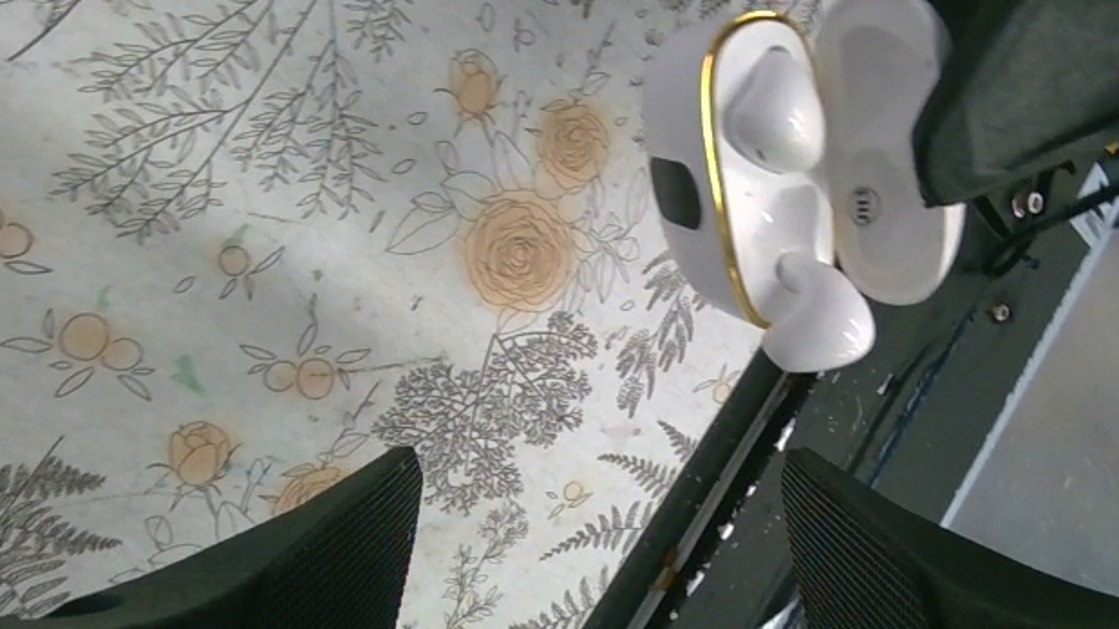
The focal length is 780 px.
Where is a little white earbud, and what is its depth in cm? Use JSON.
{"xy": [774, 116], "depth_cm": 11.8}
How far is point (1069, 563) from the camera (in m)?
0.465
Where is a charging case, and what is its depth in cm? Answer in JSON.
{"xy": [749, 215], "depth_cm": 12.9}
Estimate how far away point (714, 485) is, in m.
0.325
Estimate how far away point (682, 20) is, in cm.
27.9
